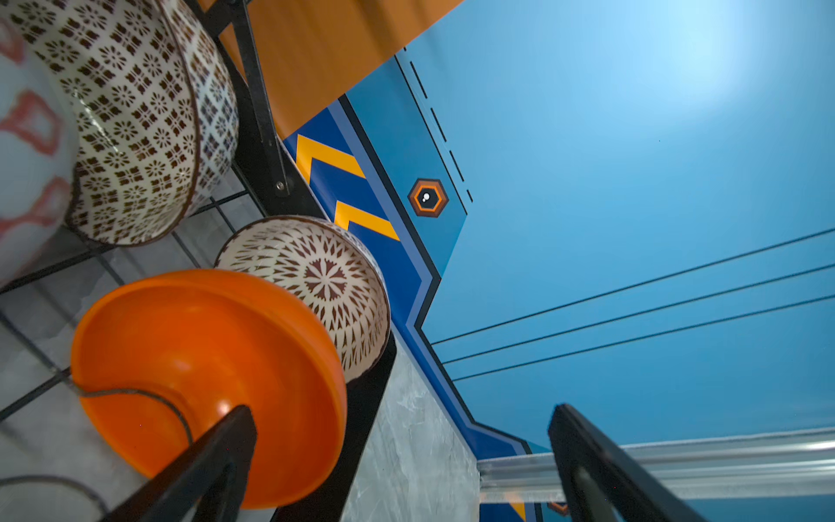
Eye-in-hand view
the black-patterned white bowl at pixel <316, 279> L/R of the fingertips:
left
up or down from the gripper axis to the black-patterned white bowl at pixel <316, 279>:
down
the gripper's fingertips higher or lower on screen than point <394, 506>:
higher
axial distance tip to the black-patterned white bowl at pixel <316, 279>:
5.2 inches
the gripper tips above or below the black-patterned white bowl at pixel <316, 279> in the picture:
below
